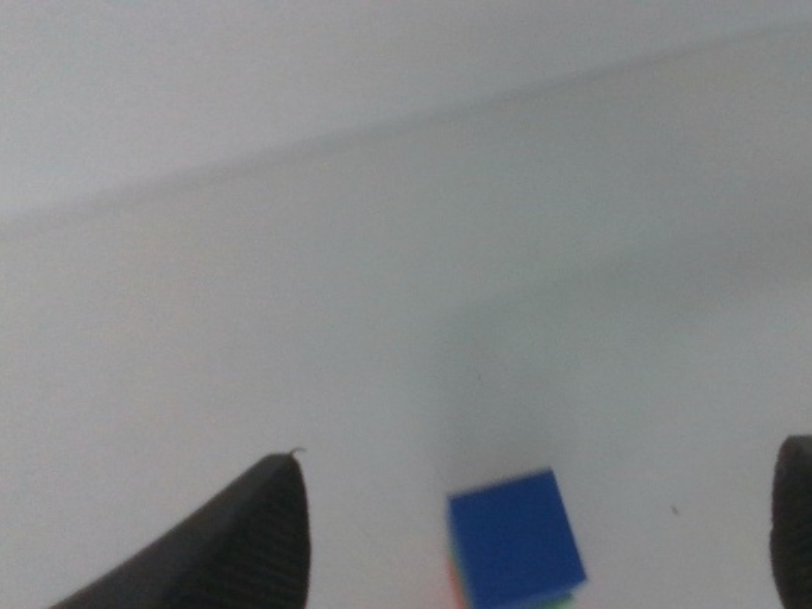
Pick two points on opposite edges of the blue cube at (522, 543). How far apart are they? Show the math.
Real size ≈ 5.0 cm
Opposite edges: (456, 562), (570, 531)
Size in pixels = √((570 − 456)² + (562 − 531)²) = 118 px
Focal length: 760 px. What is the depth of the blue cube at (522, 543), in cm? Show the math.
Distance from the camera = focal length × real size / size in pixels = 760 × 5.0 / 118 = 32.2 cm
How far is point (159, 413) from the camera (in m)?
0.493
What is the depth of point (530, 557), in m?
0.325
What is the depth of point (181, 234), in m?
0.550
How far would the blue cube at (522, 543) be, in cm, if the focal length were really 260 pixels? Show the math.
Distance from the camera = focal length × real size / size in pixels = 260 × 5.0 / 118 = 11.0 cm
